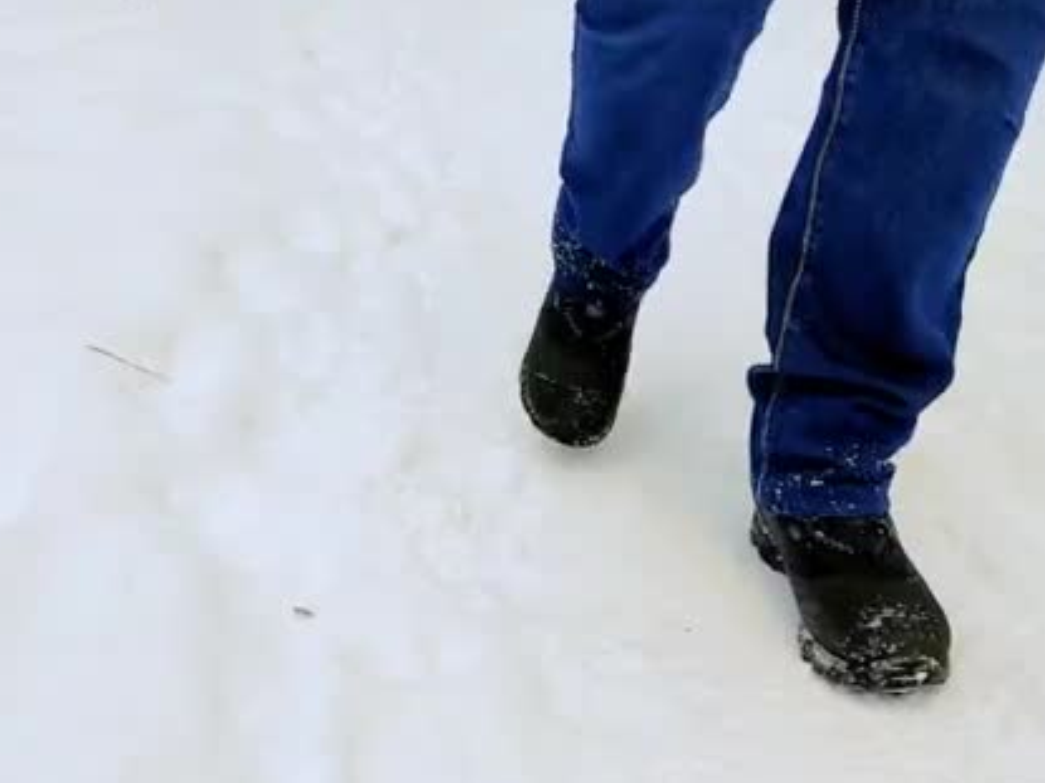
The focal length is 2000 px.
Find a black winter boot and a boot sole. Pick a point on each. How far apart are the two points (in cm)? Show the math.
Black winter boot: pixel (859, 600), depth ≈ 185.2 cm
Boot sole: pixel (844, 668), depth ≈ 184.4 cm
Gap across the image ≈ 6.4 cm
Depth gap = 185.2 - 184.4 = 0.8 cm
Total distance = √(gap across the image² + depth gap²) = √(6.4² + 0.8²) = 6.4 cm
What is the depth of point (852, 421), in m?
1.862
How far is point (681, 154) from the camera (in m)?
1.915
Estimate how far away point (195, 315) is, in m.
2.210
